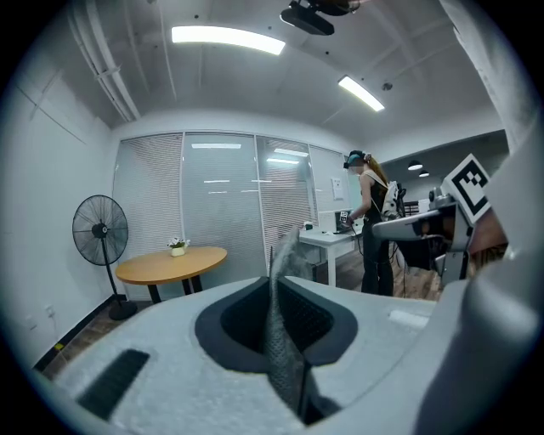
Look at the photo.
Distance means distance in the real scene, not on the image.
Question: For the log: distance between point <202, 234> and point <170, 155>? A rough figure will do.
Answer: roughly 4ft

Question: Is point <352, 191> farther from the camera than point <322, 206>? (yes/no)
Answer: yes

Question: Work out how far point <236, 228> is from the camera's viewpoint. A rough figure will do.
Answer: roughly 6ft

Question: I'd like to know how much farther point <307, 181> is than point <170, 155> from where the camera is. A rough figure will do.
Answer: roughly 3ft

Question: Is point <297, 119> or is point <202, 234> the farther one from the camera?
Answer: point <297, 119>

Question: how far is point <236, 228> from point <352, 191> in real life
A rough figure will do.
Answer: roughly 9ft

